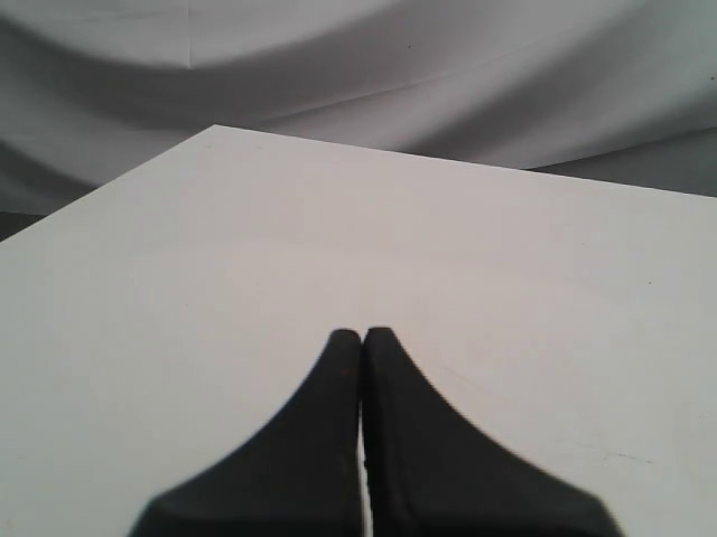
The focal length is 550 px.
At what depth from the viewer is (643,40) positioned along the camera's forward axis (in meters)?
0.80

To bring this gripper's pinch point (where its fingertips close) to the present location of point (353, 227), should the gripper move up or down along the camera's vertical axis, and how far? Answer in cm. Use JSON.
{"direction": "up", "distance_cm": 4.8}

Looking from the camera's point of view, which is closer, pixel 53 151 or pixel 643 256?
pixel 643 256

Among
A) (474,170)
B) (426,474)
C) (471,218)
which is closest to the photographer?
(426,474)

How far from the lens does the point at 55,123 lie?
1.19 metres

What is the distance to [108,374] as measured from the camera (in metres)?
0.37

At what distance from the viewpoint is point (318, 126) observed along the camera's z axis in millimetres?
1026

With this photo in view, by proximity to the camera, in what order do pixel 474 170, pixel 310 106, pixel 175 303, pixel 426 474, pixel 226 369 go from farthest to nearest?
pixel 310 106
pixel 474 170
pixel 175 303
pixel 226 369
pixel 426 474

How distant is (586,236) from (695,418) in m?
0.23

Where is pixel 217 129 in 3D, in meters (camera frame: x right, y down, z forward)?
(-0.196, -0.162, 0.781)

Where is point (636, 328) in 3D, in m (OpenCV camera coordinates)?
(0.214, 0.065, 0.426)

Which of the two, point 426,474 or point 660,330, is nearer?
point 426,474

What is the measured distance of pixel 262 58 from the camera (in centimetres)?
97.3

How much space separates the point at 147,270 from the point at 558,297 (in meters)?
0.35

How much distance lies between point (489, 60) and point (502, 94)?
59 millimetres

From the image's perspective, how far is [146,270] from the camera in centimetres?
48.0

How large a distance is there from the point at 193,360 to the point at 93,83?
91.8cm

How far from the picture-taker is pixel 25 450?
0.32 m

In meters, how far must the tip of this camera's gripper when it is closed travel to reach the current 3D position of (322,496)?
0.06

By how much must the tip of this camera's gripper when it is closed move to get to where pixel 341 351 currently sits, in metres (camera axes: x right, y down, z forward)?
(-0.005, -0.012, -0.017)

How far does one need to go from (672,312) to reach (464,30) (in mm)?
576

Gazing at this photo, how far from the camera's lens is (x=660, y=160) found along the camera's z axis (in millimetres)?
894

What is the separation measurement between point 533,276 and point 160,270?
0.33m

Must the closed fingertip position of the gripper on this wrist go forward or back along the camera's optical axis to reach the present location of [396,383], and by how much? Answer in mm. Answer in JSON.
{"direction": "back", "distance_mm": 29}

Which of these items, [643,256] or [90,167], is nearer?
[643,256]

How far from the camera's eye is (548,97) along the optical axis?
2.895 feet

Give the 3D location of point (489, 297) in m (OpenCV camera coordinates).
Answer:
(0.110, 0.044, 0.457)
